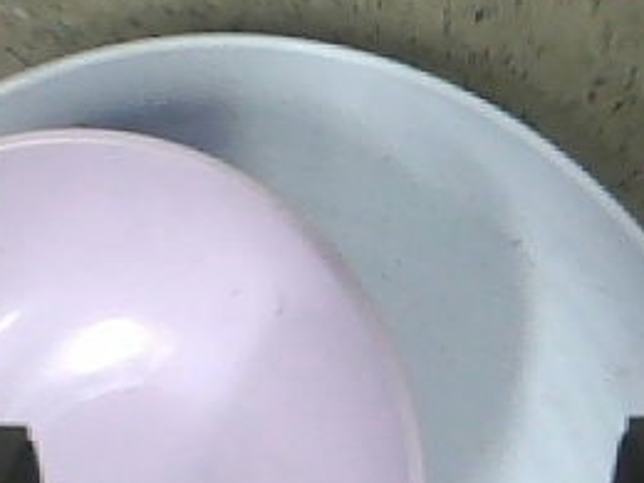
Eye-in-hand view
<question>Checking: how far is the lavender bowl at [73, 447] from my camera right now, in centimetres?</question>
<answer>~25.2 centimetres</answer>
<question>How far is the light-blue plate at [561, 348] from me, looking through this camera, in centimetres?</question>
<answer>~24.2 centimetres</answer>
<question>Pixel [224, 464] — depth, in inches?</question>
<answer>~9.9 inches</answer>
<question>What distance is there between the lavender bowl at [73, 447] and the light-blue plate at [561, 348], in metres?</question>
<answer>~0.100 metres</answer>
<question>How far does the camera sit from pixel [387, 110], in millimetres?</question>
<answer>~253 millimetres</answer>
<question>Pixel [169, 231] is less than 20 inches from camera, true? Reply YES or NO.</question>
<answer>YES</answer>
